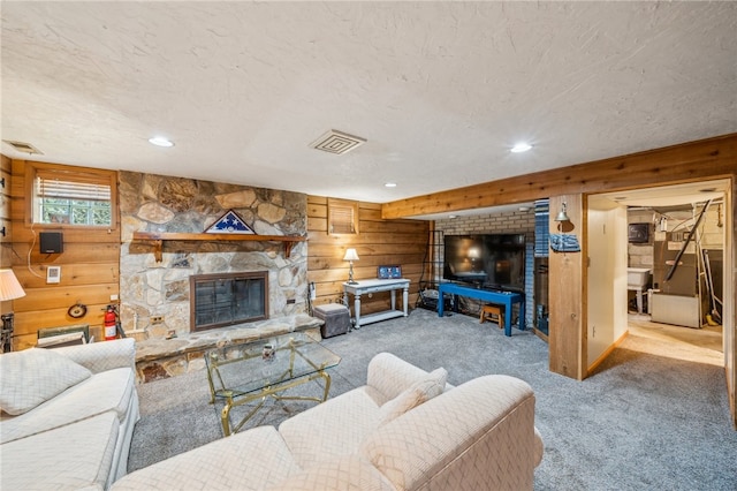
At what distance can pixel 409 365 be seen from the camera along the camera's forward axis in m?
1.79

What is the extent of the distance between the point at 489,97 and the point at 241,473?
2.06m

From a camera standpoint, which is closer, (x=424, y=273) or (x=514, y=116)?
(x=514, y=116)

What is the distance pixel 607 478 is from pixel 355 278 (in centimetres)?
386

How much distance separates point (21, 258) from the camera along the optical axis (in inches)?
103

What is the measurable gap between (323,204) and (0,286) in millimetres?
3338

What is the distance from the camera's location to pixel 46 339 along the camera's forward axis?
2.50 m

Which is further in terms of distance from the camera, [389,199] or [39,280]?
[389,199]

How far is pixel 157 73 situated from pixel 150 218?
2.50 metres

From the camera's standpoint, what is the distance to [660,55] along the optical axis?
1131mm

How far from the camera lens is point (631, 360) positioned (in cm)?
327

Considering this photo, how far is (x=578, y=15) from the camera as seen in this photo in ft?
3.08

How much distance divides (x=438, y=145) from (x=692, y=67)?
4.27 feet

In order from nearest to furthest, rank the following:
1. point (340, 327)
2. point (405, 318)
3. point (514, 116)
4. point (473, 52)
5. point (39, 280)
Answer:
point (473, 52) < point (514, 116) < point (39, 280) < point (340, 327) < point (405, 318)

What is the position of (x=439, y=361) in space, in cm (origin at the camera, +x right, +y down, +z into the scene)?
(83, 136, 328)

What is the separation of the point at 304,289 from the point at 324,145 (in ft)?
8.83

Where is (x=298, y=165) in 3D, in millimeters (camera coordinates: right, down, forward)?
(-683, -785, 2740)

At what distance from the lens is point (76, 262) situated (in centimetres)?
284

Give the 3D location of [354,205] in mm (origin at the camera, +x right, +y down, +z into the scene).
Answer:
(-253, -699, 4918)

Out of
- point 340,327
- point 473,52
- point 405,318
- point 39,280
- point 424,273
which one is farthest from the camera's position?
point 424,273

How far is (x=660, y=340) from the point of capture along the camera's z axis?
3.89 metres

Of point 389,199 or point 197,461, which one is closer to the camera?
point 197,461

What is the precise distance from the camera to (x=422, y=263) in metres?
6.02
